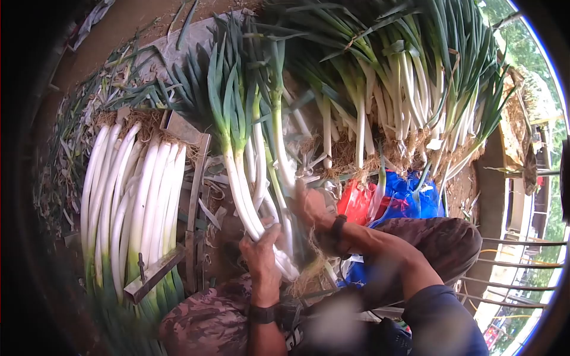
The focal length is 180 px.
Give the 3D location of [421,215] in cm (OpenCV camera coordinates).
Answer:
(51.2, 14.0, 61.8)

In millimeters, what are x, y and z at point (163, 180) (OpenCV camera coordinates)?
(-299, -1, 326)

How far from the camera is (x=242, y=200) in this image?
1.155ft

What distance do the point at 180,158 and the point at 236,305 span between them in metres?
0.353

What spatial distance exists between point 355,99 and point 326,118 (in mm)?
130

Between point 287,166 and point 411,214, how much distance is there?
0.544m

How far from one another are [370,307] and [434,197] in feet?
2.369

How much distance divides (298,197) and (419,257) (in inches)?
12.36

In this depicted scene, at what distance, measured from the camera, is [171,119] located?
0.863ft

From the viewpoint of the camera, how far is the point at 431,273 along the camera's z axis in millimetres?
239

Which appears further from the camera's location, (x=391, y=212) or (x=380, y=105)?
(x=391, y=212)

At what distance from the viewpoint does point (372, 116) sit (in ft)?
1.866

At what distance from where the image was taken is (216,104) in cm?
48.9

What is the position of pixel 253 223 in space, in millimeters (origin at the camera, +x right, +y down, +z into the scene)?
(-85, 82, 339)

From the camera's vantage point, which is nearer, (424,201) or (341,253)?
(341,253)

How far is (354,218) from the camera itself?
2.231ft

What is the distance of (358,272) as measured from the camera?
2.226 feet

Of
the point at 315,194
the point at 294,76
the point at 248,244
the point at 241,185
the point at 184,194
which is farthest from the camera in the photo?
the point at 294,76

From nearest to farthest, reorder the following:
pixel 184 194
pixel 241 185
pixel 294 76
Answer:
pixel 241 185
pixel 184 194
pixel 294 76

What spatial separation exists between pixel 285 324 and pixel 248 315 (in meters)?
0.072

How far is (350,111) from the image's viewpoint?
59.0 cm

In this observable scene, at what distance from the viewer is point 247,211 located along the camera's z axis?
34.5 centimetres

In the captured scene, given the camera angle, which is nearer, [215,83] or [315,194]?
[315,194]
